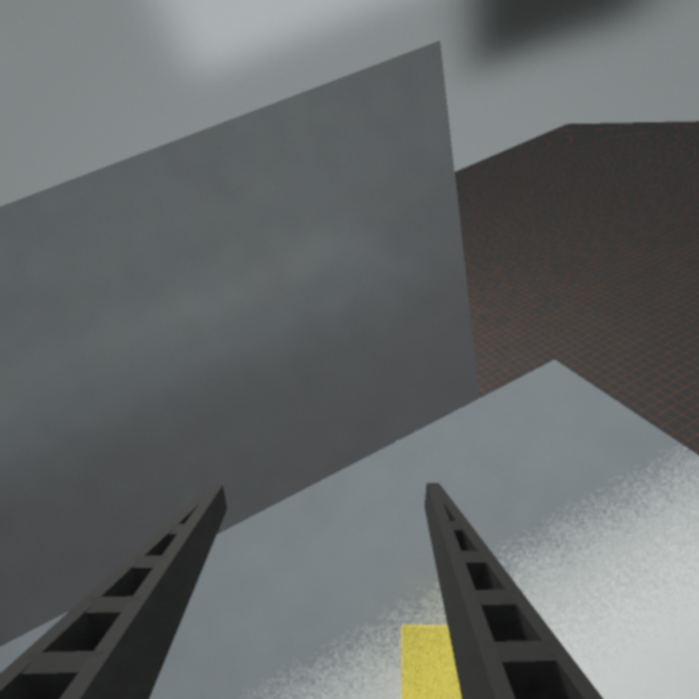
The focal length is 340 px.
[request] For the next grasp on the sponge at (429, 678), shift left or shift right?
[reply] right
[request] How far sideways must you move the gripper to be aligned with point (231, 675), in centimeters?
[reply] left by 12.4 cm
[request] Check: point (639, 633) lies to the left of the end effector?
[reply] no
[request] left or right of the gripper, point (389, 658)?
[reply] right
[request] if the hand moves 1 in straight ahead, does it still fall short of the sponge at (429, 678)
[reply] yes
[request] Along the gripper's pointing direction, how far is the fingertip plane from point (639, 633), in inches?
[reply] 3.6 in
